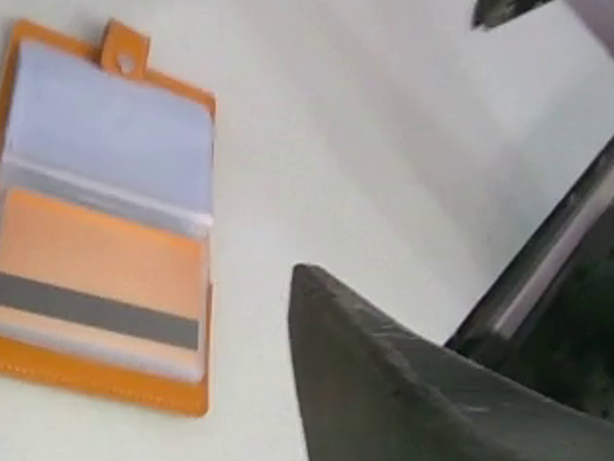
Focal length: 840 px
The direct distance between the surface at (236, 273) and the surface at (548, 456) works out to 306 mm.
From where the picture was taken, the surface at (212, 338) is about 353 mm away.
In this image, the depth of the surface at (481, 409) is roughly 90 mm.
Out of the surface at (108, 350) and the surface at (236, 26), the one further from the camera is the surface at (236, 26).
